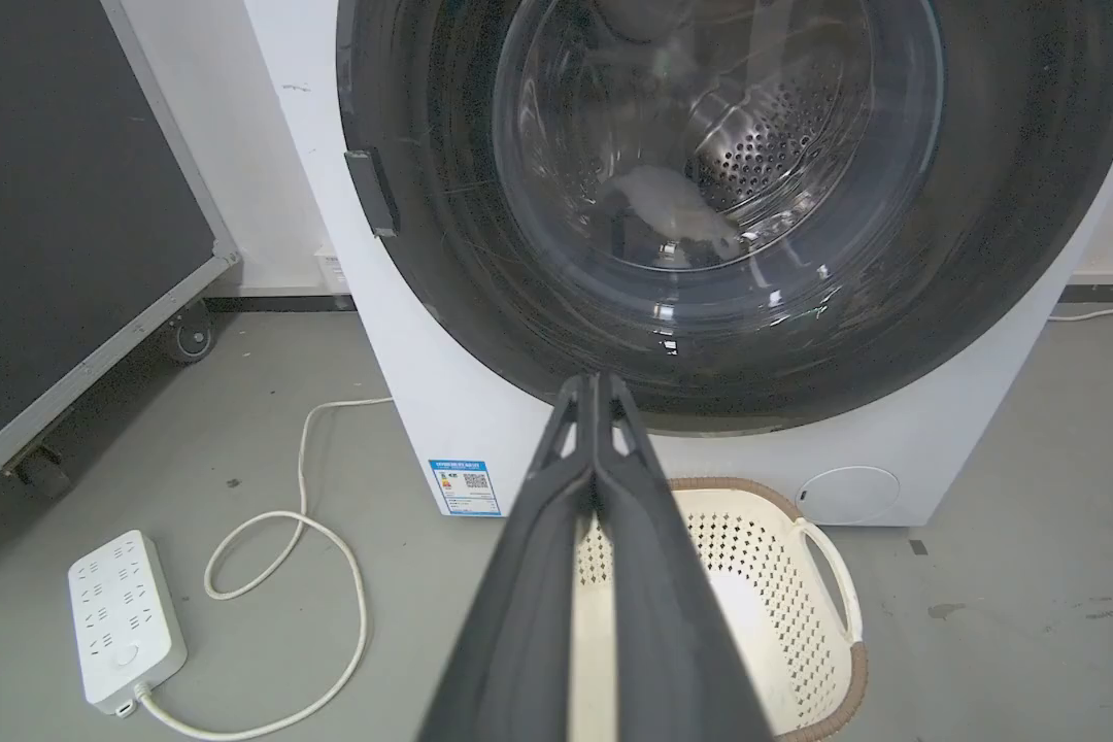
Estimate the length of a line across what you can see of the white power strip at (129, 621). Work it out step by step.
Physical span ≈ 11.4 cm
Endpoints: (76, 638), (173, 609)
Span in the image = √((173 - 76)² + (638 - 609)²) = 101 px
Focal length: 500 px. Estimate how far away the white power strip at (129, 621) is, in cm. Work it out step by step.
Depth = focal length · physical span / span in the image = 500 · 11.4 / 101 = 56.4 cm
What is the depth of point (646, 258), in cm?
44.4
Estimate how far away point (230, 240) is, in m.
1.060
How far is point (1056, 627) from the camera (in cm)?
52.9
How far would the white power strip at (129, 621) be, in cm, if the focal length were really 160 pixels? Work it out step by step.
Depth = focal length · physical span / span in the image = 160 · 11.4 / 101 = 18.1 cm
